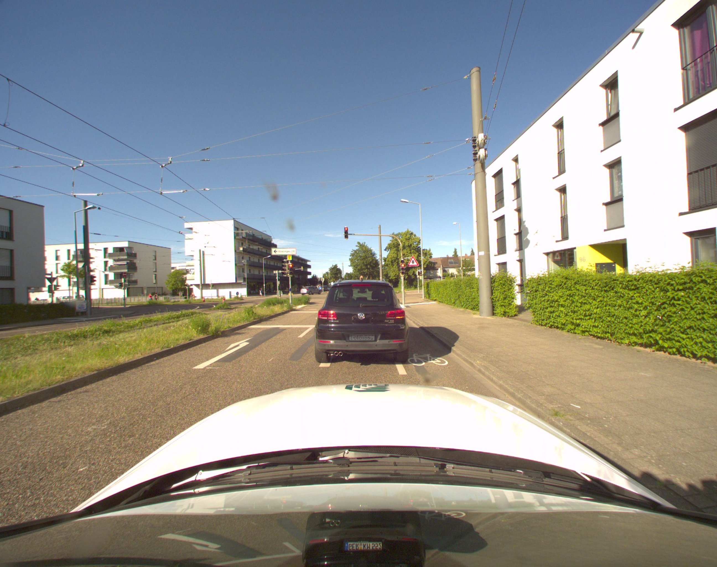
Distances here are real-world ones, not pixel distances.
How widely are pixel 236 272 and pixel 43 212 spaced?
35494mm

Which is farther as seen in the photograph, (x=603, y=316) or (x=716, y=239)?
(x=716, y=239)

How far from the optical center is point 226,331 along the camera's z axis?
28.7 ft

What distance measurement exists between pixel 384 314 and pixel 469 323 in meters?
5.54

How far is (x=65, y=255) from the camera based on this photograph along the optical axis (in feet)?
196

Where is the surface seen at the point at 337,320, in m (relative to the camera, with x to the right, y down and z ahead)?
(-0.46, 0.67, 4.74)

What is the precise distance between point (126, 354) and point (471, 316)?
10.7m

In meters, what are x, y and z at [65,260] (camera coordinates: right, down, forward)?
(-66.43, -4.81, 59.74)

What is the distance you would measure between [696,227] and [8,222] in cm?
3770

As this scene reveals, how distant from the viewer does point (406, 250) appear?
49.1 m

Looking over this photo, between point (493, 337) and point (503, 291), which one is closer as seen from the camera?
point (493, 337)

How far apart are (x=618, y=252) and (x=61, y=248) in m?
91.9

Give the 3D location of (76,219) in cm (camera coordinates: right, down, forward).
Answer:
(-2326, -496, 2170)

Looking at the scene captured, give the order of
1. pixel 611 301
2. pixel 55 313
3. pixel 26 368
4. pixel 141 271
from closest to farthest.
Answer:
pixel 26 368 → pixel 611 301 → pixel 55 313 → pixel 141 271

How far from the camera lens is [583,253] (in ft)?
34.7

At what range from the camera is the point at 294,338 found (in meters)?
7.90

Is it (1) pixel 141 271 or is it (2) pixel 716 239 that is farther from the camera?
(1) pixel 141 271

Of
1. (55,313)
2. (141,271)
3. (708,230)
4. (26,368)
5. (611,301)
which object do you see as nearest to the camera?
(26,368)

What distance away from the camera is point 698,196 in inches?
280

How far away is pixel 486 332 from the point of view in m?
7.47

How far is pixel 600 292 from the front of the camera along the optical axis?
5.95 m

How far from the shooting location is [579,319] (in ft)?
21.9

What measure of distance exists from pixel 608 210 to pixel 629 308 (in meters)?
6.08
